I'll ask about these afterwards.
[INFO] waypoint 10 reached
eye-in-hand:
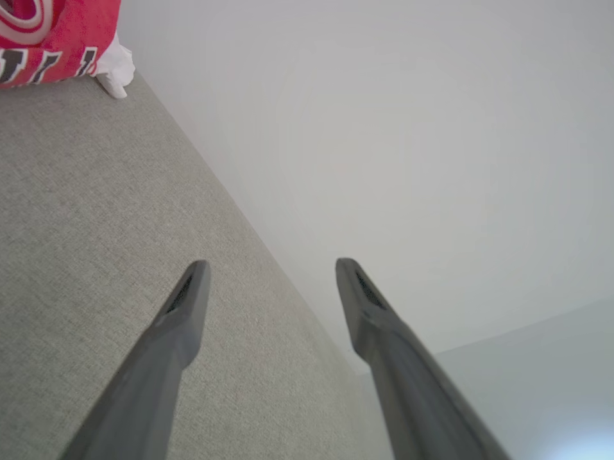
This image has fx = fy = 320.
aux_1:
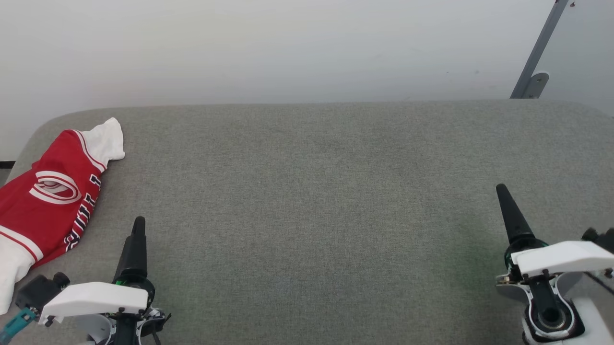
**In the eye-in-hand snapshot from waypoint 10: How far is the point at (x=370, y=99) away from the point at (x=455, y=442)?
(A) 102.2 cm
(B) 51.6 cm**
(B)

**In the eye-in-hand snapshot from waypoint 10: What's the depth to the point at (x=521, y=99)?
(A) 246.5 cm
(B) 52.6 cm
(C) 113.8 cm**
(B)

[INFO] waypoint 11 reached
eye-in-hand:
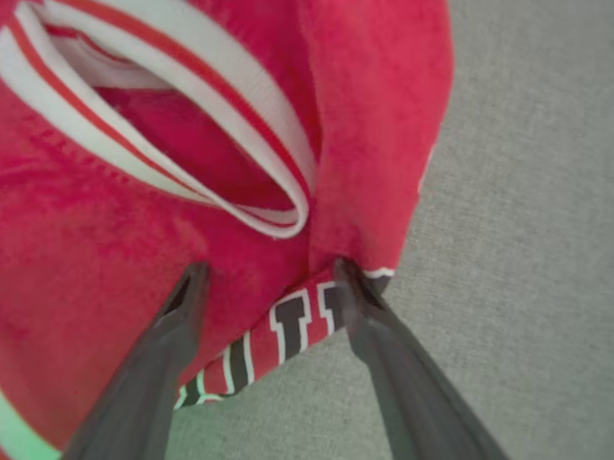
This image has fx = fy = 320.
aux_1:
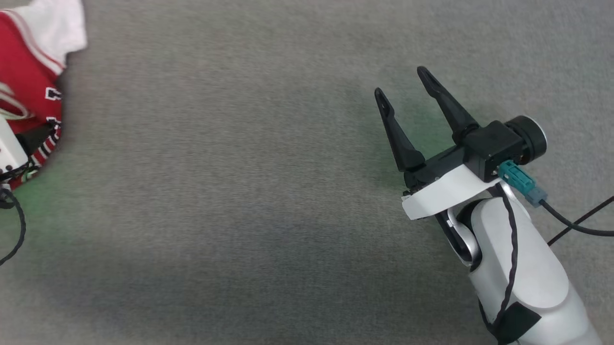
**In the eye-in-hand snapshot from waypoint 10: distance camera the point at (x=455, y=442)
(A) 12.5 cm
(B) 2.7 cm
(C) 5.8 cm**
(C)

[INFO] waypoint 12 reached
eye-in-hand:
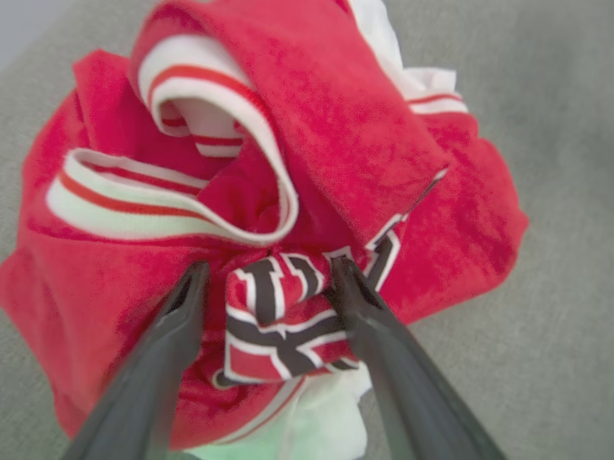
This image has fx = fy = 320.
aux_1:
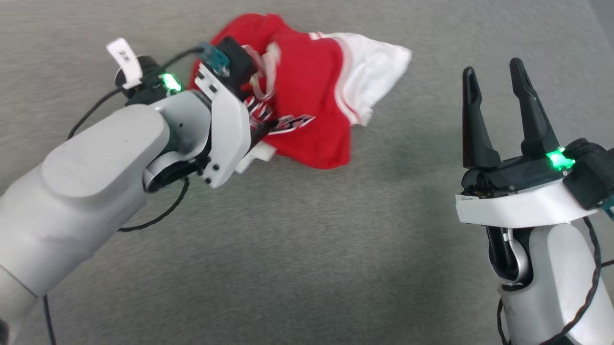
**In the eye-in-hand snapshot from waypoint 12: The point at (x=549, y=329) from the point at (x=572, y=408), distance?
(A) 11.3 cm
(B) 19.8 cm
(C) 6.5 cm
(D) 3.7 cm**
(D)

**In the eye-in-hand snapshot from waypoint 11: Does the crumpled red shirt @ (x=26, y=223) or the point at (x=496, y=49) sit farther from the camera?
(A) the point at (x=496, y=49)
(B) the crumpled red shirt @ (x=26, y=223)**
(A)

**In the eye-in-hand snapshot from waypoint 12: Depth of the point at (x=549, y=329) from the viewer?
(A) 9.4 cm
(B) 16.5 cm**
(B)

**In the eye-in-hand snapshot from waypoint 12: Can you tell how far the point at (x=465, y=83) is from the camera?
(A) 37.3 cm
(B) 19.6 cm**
(B)

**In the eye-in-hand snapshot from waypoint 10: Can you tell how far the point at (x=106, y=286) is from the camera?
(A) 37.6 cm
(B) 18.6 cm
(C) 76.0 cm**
(B)

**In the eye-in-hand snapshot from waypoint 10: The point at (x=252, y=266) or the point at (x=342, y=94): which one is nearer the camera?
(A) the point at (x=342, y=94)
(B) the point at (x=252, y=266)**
(B)

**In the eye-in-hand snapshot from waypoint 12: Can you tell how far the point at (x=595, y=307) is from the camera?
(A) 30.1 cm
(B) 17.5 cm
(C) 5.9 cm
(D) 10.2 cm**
(B)

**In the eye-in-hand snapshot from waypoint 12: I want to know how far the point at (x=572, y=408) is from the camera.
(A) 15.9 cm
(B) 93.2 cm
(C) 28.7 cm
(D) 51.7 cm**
(A)

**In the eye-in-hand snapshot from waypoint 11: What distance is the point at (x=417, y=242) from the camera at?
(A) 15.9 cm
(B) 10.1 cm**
(A)

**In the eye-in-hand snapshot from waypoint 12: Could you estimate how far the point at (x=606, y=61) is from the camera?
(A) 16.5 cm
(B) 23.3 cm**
(B)

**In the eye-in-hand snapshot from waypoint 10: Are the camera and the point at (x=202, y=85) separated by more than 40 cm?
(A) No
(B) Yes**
(B)

